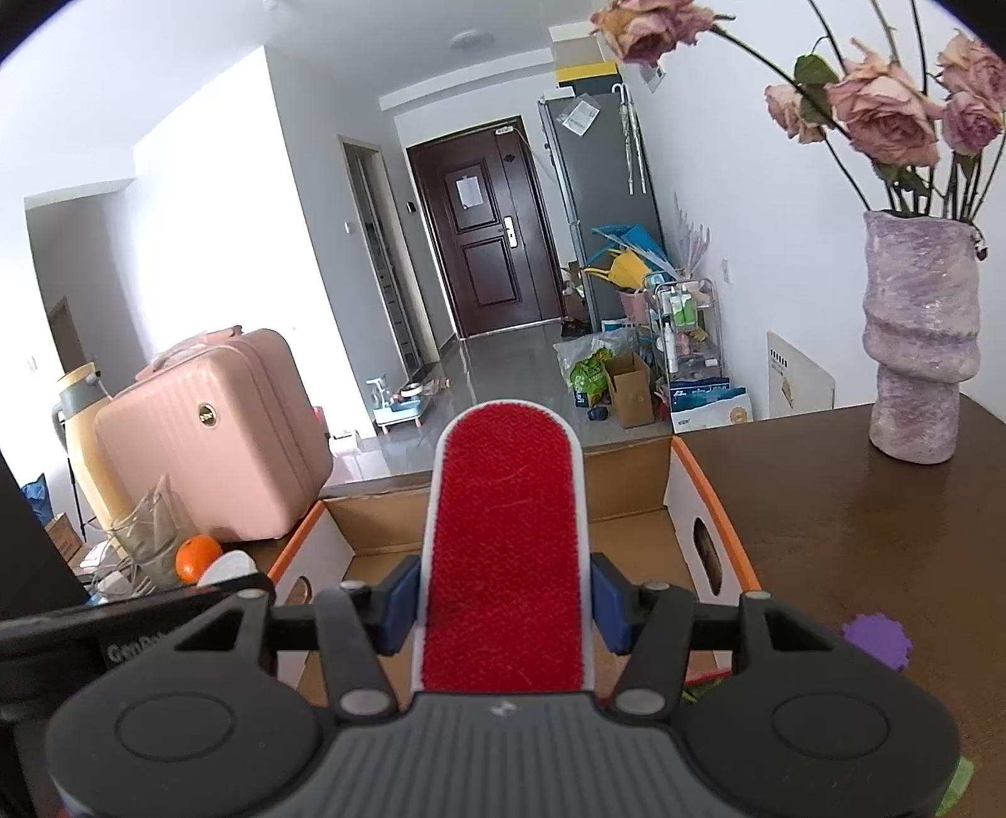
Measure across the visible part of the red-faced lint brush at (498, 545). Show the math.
True span: about 4.8 cm
Opposite edges: (424, 545), (589, 547)
Span in the image = sqrt((589 - 424)^2 + (547 - 545)^2) = 165 px
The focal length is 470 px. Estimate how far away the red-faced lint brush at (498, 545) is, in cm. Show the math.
Depth = focal length * true span / span in the image = 470 * 4.8 / 165 = 13.7 cm
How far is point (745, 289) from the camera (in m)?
1.379
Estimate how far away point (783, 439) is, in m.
0.448
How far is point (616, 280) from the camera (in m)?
2.465
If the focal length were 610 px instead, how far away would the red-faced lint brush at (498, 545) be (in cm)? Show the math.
Depth = focal length * true span / span in the image = 610 * 4.8 / 165 = 17.7 cm
